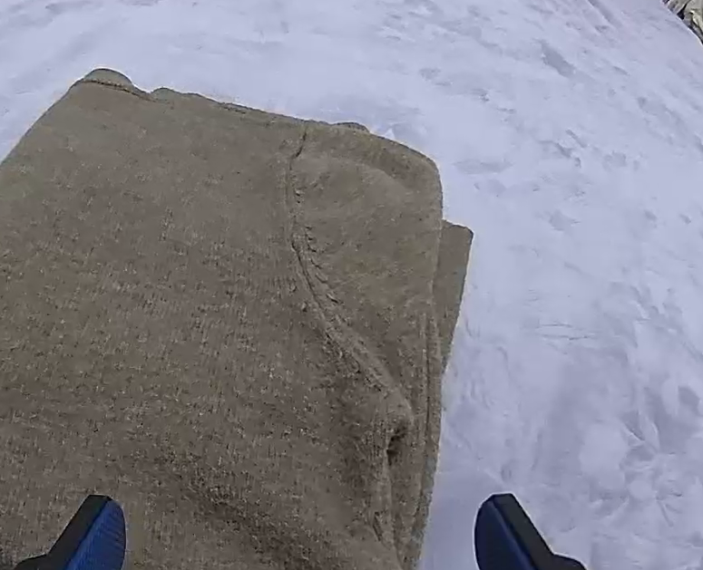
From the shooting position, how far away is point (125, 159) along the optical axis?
231 millimetres

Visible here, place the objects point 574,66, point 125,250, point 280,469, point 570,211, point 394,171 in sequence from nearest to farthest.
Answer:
point 280,469
point 125,250
point 394,171
point 570,211
point 574,66

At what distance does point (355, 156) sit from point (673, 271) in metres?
0.24

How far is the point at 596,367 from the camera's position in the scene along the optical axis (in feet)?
0.85

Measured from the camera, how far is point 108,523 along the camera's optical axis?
96mm

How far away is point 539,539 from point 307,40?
0.43 m

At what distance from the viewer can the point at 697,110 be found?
60.2 cm

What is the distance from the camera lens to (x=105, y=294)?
180mm

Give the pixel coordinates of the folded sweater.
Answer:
(177,357)

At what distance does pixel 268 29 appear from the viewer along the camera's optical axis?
438 millimetres

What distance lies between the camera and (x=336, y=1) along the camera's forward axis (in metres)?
0.51

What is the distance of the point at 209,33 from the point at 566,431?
386 millimetres

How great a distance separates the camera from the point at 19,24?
15.14 inches

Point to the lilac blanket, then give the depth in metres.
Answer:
(629, 283), 0.317 metres

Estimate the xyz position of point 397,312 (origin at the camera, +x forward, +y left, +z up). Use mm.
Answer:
(195, -16, -9)

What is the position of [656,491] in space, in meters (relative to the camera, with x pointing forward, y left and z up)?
(0.216, -0.143, -0.089)

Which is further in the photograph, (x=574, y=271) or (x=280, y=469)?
(x=574, y=271)

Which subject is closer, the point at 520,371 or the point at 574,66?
the point at 520,371

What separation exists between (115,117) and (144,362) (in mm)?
165
